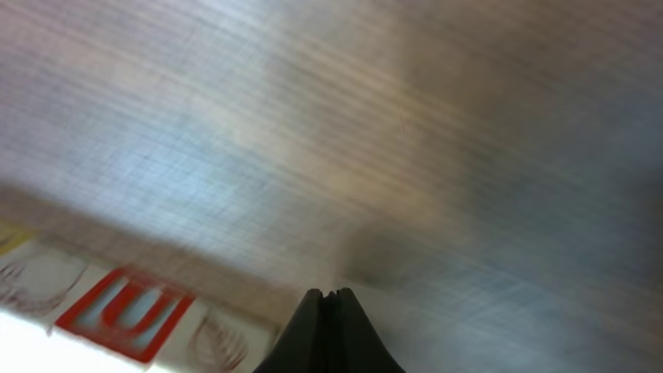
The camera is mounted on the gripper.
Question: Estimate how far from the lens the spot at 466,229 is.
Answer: 9.4 cm

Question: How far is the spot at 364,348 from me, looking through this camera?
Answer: 6.1 cm

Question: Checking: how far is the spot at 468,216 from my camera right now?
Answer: 9.2 cm

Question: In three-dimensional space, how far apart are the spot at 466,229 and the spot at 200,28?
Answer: 8.7 cm

